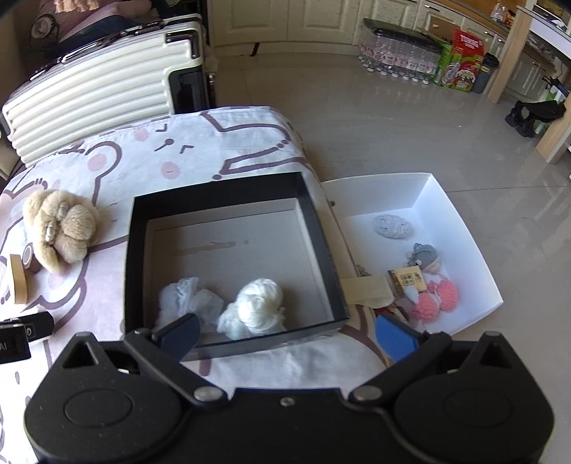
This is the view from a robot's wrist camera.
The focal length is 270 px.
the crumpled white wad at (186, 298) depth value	9.4 inches
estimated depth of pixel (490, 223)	23.9 inches
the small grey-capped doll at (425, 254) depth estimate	19.2 inches
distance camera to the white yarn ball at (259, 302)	9.1 inches
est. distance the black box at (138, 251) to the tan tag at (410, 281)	17.6 inches
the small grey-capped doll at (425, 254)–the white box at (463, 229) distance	3.7 inches
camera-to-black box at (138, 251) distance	10.3 inches
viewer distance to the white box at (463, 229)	17.2 inches
